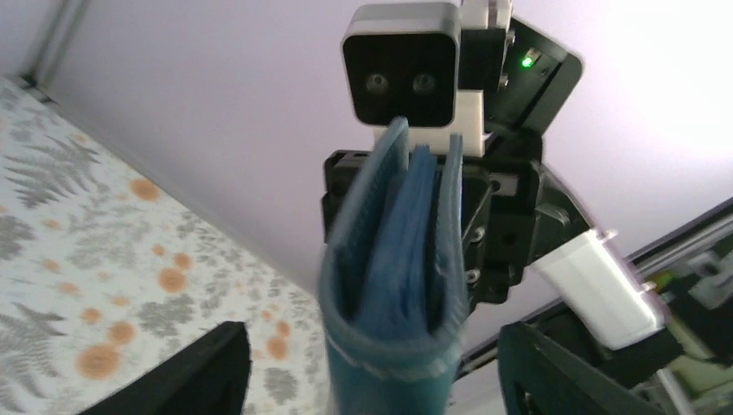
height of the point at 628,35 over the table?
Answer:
roughly 67.8 cm
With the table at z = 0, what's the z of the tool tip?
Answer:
roughly 42.8 cm
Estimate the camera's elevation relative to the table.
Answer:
roughly 48.5 cm
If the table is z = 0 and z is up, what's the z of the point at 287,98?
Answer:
roughly 25.3 cm
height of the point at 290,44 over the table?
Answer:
roughly 32.3 cm
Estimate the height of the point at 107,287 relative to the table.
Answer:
roughly 0.0 cm
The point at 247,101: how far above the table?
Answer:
roughly 20.2 cm
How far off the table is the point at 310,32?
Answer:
roughly 35.7 cm
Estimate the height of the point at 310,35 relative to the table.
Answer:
roughly 35.4 cm
